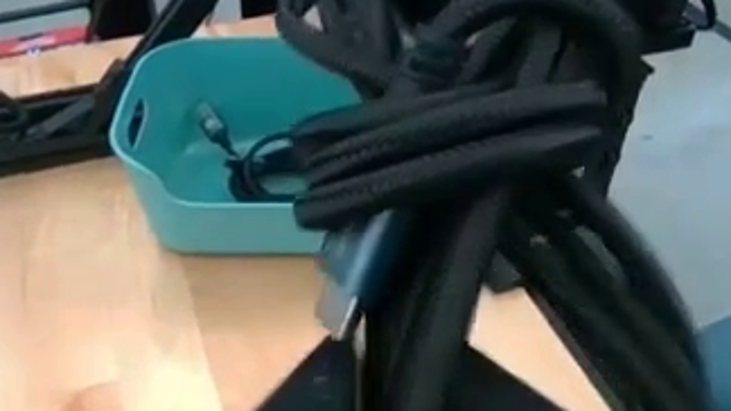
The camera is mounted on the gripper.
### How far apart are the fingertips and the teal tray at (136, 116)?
377 mm

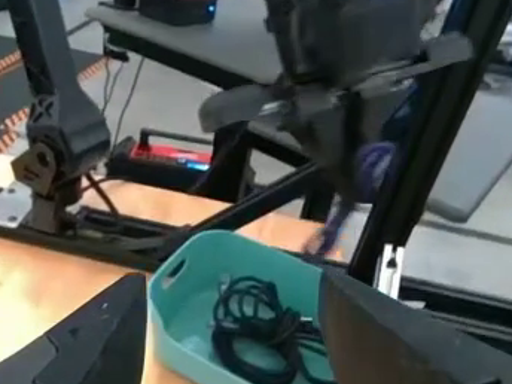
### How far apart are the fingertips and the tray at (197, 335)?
387 mm

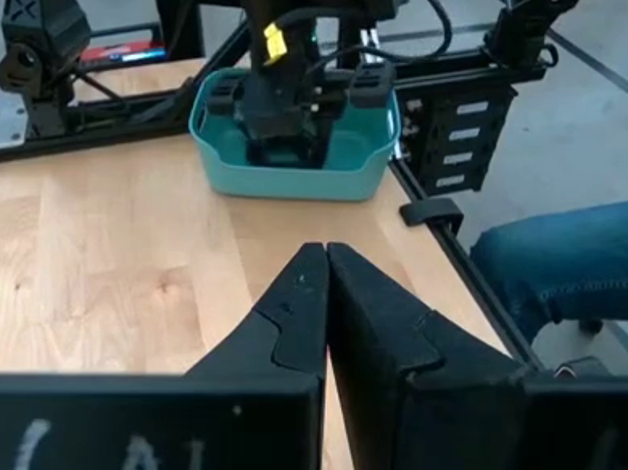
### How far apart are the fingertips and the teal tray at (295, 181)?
405 mm

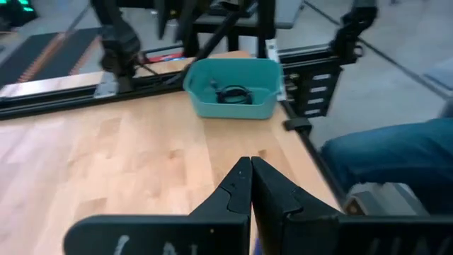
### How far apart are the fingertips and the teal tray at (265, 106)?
373 mm

